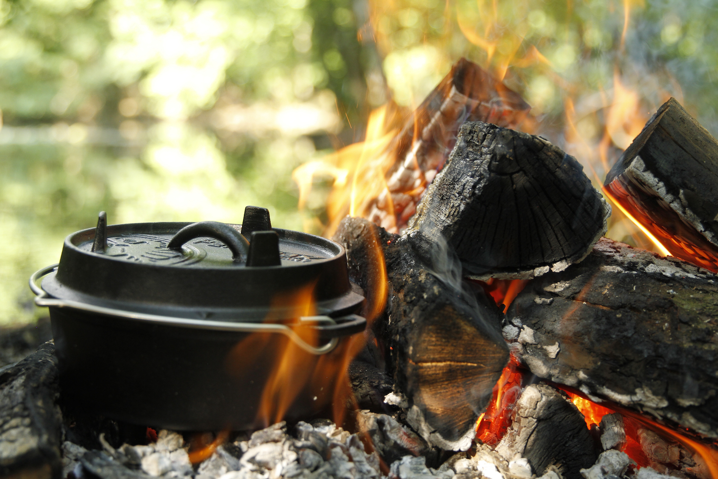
What length does the cast iron pot have? A rough figure will do. Answer in a sentence.
Measured along its longest side, the cast iron pot is about 25 centimeters.
How long does the pot lid measure from end to end? A rough figure will do. Answer in a sentence.
The actual length of the pot lid is close to 25 centimeters.
What does the split firewood near (429, 329) measure across? A rough figure will do. Answer in a sentence.
Measured across, the split firewood near (429, 329) comes to 11 centimeters.
how far between the log end grain near (512, 205) and the cast iron pot near (196, 319)
A rough figure will do. Answer in a sentence.
The log end grain near (512, 205) and the cast iron pot near (196, 319) sit about 31 centimeters from each other.
Any idea how wide the log end grain near (512, 205) is? A rough figure will do. Answer in a sentence.
To fit around the log end grain near (512, 205), the fingers should spread 14 centimeters.
Can you tell me whether the split firewood near (429, 329) or the cast iron pot is closer to the camera? Answer in a sentence.
In the comparison between the split firewood near (429, 329) and the cast iron pot, the closer to the camera is the cast iron pot.
The split firewood near (429, 329) to the pot lid near (206, 270), how far? A rough figure will do. Answer in a sentence.
The straight-line distance between the split firewood near (429, 329) and the pot lid near (206, 270) is 20 centimeters.
